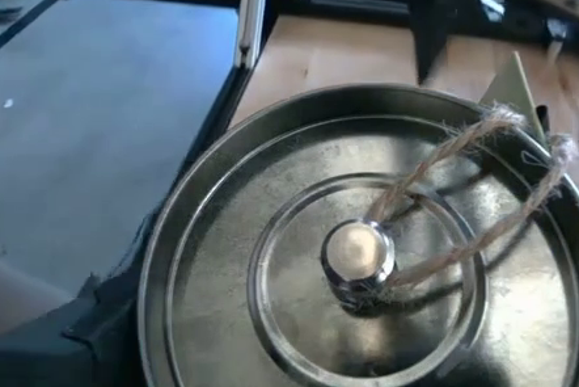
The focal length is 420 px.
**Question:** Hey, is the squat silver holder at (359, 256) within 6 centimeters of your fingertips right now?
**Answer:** yes

